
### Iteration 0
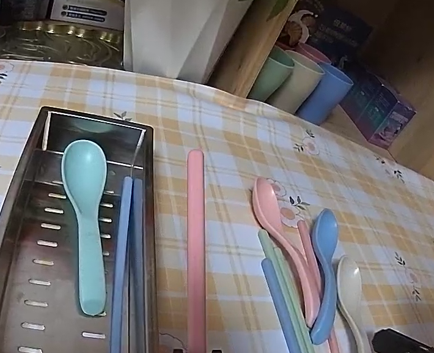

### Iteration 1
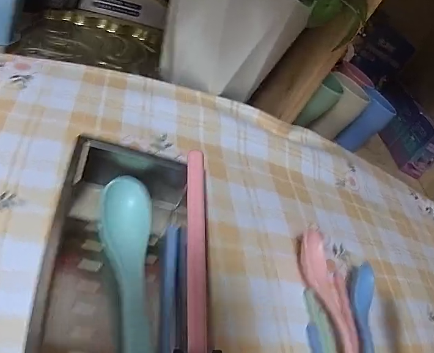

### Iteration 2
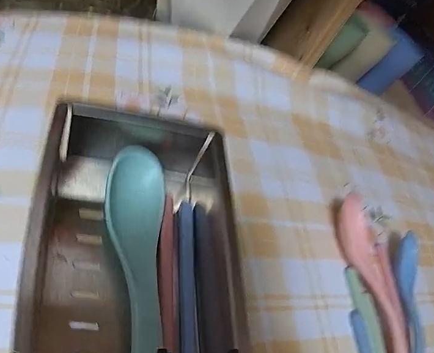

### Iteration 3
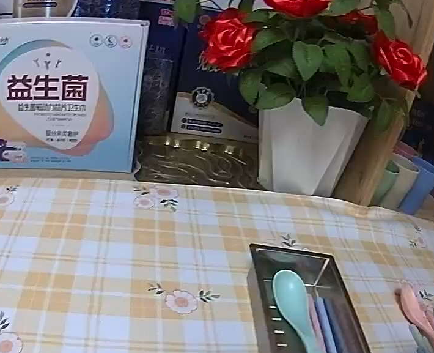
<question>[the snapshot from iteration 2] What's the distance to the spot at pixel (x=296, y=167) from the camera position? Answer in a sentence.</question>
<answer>The depth of the spot at pixel (x=296, y=167) is 30.1 cm.</answer>
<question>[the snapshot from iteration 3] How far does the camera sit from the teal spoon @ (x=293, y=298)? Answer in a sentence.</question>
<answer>The z-distance from the camera to the teal spoon @ (x=293, y=298) is 35.3 cm.</answer>
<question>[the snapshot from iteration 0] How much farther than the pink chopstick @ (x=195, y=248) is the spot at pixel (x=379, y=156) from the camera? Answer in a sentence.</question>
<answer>The additional distance from the camera to the spot at pixel (x=379, y=156), beyond the pink chopstick @ (x=195, y=248), is 49.7 cm.</answer>
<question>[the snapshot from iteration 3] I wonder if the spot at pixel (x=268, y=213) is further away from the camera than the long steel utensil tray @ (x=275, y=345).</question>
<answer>yes</answer>
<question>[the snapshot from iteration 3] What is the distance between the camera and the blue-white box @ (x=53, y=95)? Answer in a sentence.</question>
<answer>Looking through the camera, the blue-white box @ (x=53, y=95) is about 50.3 cm away.</answer>
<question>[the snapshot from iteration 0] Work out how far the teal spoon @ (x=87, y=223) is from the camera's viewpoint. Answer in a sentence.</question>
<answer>The distance between the lens and the teal spoon @ (x=87, y=223) is 23.9 cm.</answer>
